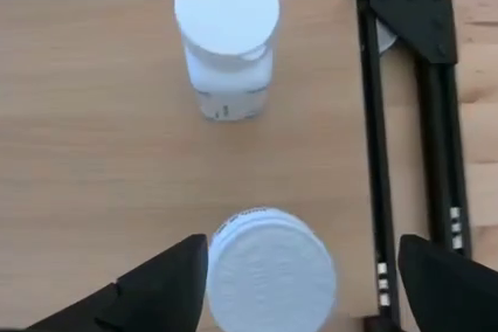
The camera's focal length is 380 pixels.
[request] Excluding the object nearer the left edge of the view, which one remains, the black metal rod seen at 375,171 or the ribbed white cap seen at 269,277?
[reply] the black metal rod
[request] Suppose something hits the ribbed white cap seen at 269,277 on the side opposite the black metal rod seen at 375,171. Does the ribbed white cap seen at 269,277 move left or right in the image?
[reply] right
[request] Suppose the picture is drawn on a screen starting at its bottom row. Which shows up first, the ribbed white cap seen at 269,277 or the black metal rod seen at 375,171?
[reply] the ribbed white cap
